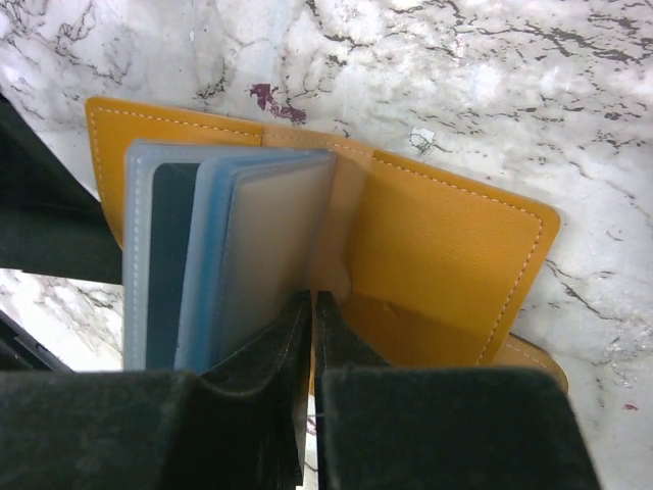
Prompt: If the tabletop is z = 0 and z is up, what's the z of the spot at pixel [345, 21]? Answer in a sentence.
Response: Its height is 0.0 centimeters.

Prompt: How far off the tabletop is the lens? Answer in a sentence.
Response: It's 12.9 centimeters up.

